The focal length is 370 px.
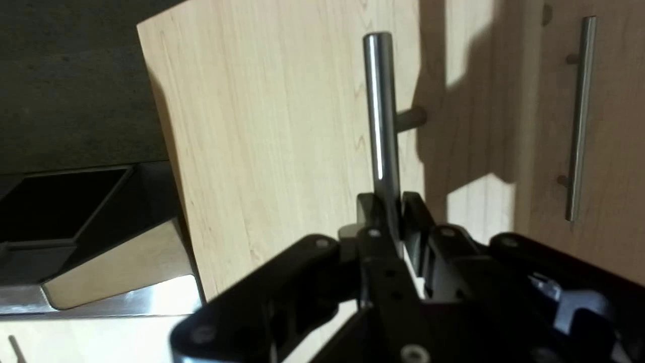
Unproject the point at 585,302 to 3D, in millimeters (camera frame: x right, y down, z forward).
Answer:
(70, 32, 99)

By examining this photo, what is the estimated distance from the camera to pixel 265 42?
0.39m

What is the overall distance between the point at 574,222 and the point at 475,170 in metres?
0.13

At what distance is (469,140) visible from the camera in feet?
1.31

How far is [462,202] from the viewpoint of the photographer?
0.42 m

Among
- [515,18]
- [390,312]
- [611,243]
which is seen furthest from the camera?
[611,243]

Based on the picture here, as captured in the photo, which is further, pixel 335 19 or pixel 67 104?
pixel 67 104

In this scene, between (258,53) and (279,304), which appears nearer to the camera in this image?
(279,304)

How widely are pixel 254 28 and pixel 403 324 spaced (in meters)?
0.37

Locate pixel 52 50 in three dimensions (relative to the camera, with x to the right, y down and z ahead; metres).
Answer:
(-0.553, -0.269, 0.752)

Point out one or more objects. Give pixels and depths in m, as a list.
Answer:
- handle (382, 101): 0.154 m

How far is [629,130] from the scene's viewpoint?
387 millimetres

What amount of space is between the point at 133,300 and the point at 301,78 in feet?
1.27

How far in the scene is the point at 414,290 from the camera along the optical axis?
92 mm

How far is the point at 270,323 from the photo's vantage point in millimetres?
90

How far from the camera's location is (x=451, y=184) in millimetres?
416

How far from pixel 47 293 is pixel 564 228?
54.8cm

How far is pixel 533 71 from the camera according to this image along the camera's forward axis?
14.74 inches
